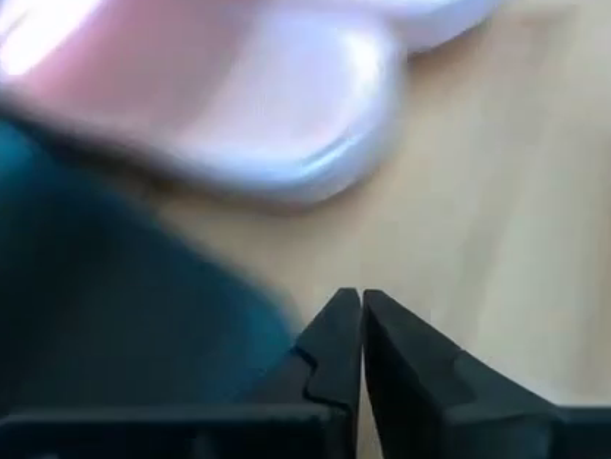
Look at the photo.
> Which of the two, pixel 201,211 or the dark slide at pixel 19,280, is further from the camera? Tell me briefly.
The farther one is pixel 201,211.
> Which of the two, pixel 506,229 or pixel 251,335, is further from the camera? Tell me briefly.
The farther one is pixel 506,229.
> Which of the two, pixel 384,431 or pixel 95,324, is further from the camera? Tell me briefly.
The farther one is pixel 95,324.
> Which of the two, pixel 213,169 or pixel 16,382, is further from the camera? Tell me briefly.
The farther one is pixel 213,169.
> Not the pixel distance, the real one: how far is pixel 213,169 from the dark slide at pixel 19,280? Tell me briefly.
Roughly 0.079 m.
